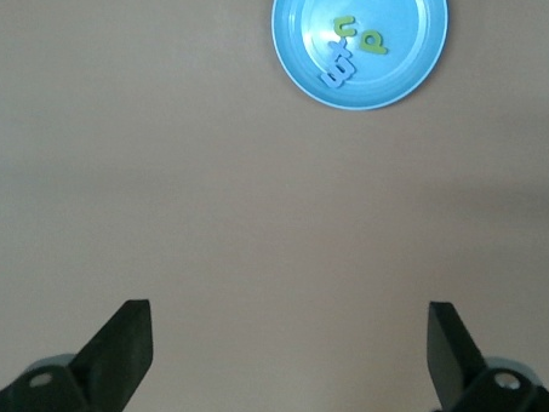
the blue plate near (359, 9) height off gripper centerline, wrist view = Up: 19 centimeters.
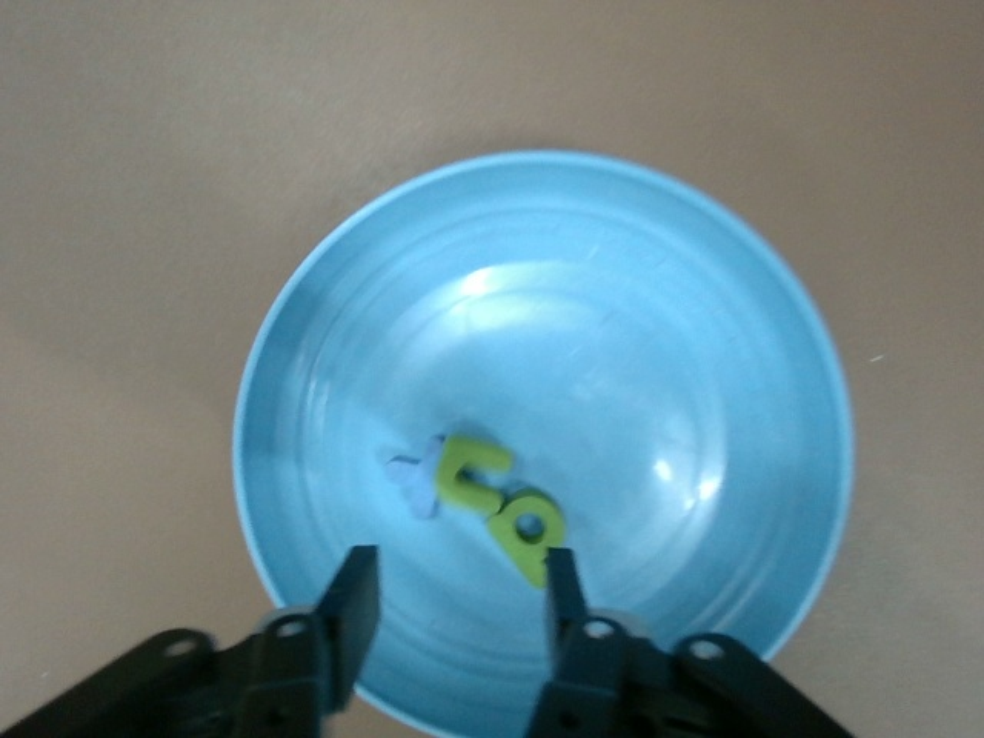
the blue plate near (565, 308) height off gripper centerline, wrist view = Up: 8 centimeters.
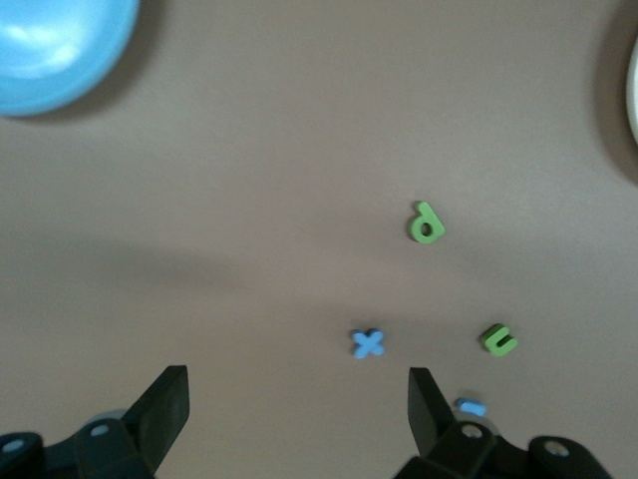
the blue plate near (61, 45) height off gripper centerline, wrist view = Up: 19 centimeters.
